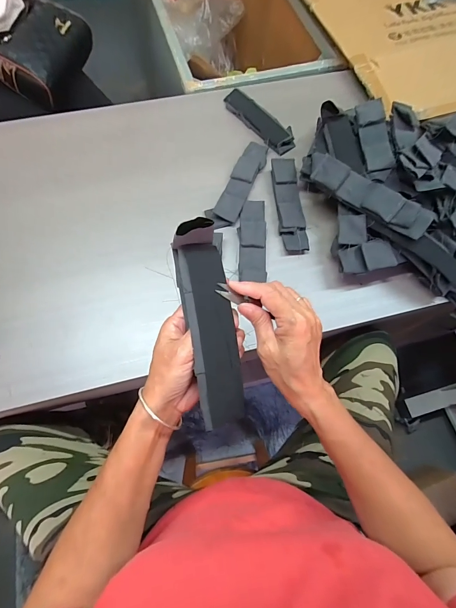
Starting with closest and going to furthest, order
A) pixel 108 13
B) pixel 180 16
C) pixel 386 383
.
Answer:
pixel 386 383
pixel 180 16
pixel 108 13

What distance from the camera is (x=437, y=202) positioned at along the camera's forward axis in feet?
1.67

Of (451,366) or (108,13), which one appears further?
(108,13)

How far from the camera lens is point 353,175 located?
50.7 cm

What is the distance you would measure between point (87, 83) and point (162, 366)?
897 millimetres

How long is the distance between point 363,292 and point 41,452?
58.4 centimetres

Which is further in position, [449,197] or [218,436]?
[218,436]

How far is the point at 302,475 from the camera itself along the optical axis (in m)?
0.46

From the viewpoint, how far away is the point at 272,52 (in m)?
1.11

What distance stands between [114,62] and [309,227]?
1658 millimetres

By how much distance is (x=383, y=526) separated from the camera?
11.50 inches

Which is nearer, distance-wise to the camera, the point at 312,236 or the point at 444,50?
the point at 312,236

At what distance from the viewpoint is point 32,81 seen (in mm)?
700

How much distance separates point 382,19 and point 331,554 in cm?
104.4

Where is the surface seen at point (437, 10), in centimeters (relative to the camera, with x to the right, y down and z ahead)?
(50.6, -70.9, 74.3)

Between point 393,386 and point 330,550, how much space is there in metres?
0.32

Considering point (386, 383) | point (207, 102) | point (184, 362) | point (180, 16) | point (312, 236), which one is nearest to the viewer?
point (184, 362)

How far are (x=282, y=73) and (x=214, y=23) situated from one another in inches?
27.85

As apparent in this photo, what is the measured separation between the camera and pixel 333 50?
74.2 cm

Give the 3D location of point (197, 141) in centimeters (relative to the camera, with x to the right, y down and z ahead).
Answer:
(-6.2, -33.6, 63.6)

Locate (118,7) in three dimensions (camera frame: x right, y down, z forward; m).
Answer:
(-0.570, -1.538, 1.593)

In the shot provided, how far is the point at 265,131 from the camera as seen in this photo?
2.081 feet

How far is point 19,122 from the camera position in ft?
2.10
